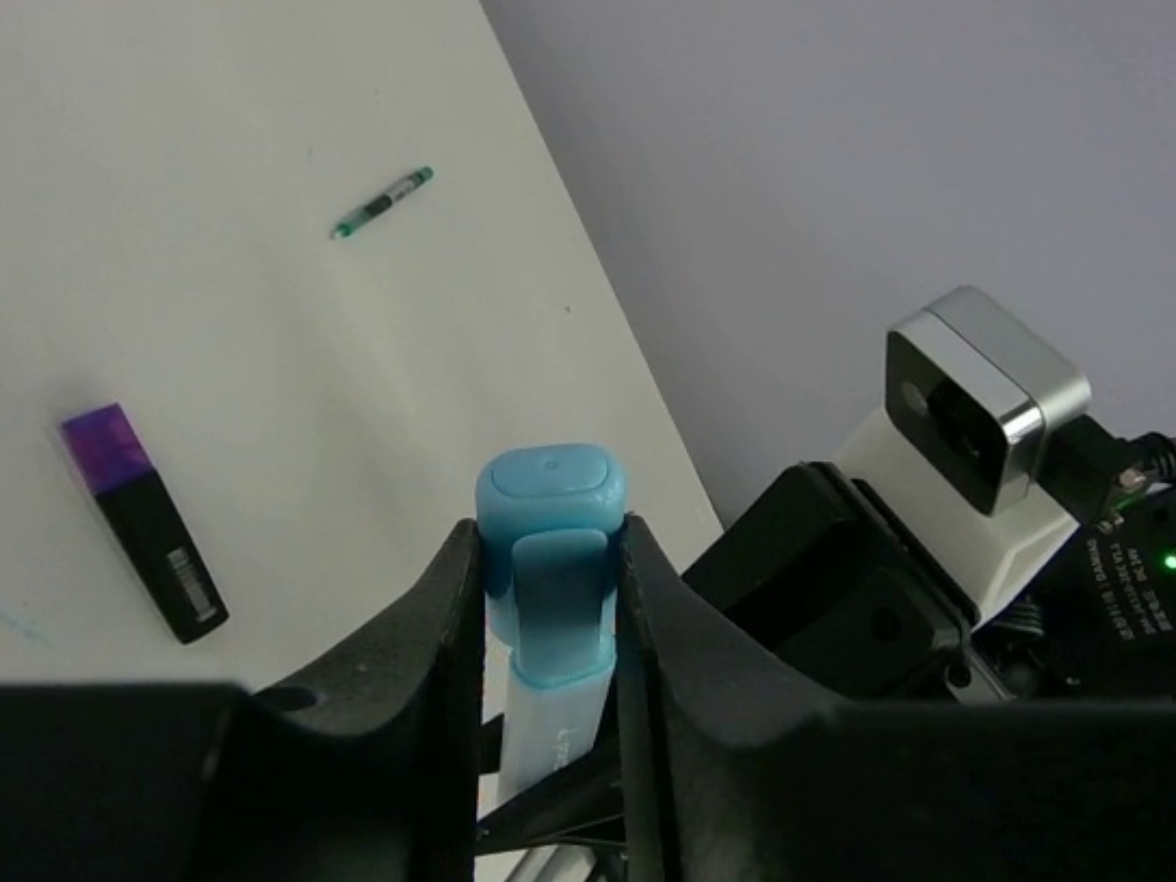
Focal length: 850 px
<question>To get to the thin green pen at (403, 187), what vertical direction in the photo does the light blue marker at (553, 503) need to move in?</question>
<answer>Up</answer>
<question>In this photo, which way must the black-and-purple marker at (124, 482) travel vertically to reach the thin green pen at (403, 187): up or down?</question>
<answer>Up</answer>
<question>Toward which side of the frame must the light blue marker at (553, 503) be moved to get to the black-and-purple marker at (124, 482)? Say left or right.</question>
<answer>Left</answer>
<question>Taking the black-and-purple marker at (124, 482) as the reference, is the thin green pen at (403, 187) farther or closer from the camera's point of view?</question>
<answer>Farther</answer>
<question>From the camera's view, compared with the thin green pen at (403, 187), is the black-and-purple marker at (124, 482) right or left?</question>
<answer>Left</answer>
